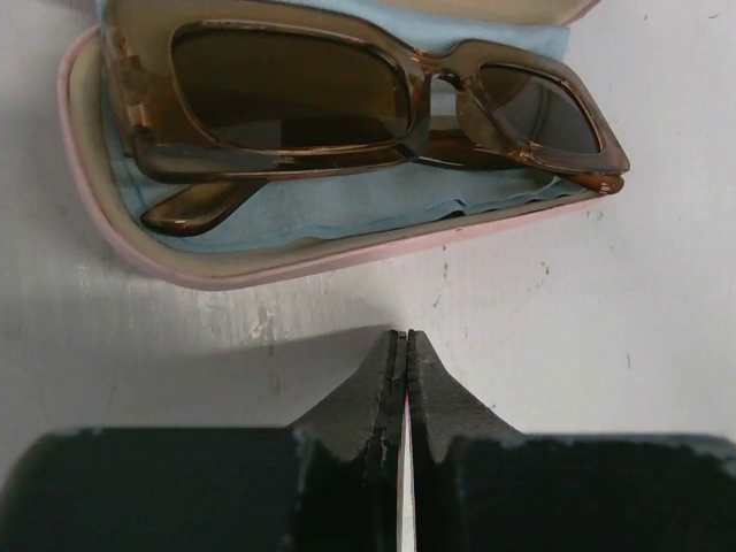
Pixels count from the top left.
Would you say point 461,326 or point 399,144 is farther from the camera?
point 461,326
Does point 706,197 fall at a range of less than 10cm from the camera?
nope
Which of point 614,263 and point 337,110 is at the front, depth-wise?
point 337,110
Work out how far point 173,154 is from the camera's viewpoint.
9cm
